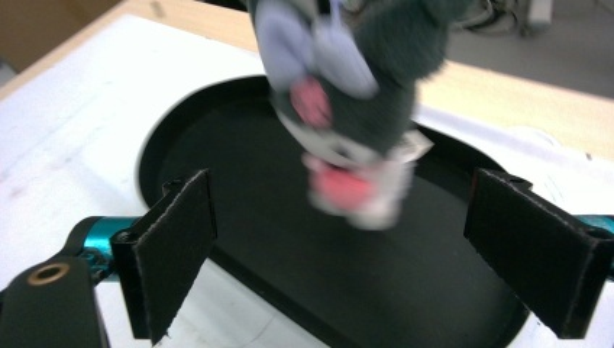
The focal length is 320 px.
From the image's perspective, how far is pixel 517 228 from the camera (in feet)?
0.261

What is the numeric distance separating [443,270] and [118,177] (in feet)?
0.936

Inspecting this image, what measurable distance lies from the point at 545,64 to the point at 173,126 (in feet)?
4.200

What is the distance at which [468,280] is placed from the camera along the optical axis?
7.45 inches

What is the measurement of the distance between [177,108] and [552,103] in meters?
0.331

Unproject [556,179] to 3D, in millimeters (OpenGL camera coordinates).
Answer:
(172, -3, -214)

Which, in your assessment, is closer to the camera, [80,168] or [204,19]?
[80,168]

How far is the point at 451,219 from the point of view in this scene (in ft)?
0.690

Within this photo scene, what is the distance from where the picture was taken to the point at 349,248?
0.701ft

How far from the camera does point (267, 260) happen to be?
0.220 meters

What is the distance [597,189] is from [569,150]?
0.108 ft

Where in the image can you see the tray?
(222,242)

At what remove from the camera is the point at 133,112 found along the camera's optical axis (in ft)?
1.122

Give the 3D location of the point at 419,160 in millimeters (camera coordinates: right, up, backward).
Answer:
(85, 11, -235)

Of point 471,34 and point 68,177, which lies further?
point 471,34

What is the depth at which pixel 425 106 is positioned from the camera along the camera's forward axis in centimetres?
27.3

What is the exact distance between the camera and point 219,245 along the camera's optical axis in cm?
23.3

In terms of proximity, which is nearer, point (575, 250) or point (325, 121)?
point (575, 250)
